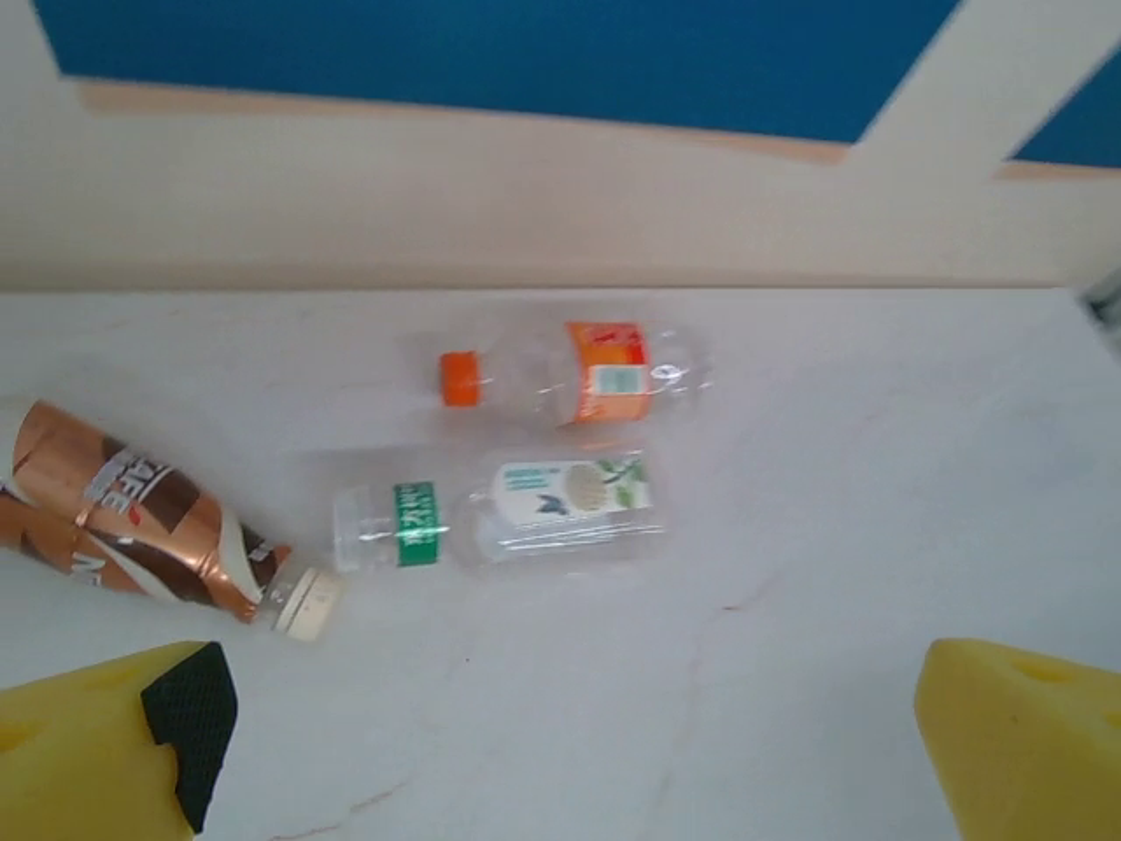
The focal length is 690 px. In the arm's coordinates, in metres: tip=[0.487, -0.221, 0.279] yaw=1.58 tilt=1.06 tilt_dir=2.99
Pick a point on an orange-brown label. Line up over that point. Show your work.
Orange-brown label: at (613, 360)
Going straight down, the gripper lands at: (414, 813)
Error right in the image ≈ 0.079 m
Error up in the image ≈ 0.216 m
Image right, in the arm's axes = (cos(yaw), sin(yaw)) = (cos(1.58), sin(1.58)) = (-0.009, 1.000)
Image up, in the arm's axes = (-sin(yaw), cos(yaw)) = (-1.000, -0.009)
Move = error right × image right + error up × image up = 0.079 × (-0.009, 1.000) + 0.216 × (-1.000, -0.009) = (-0.217, 0.077) m
New position = tip + move = (0.487, -0.221) + (-0.217, 0.077) = (0.270, -0.144) m
Length of the move = √((-0.217)² + 0.077²) = 0.230 m
Lined up already (within 0.02 m)? 0.230 ≥ 0.02, so no
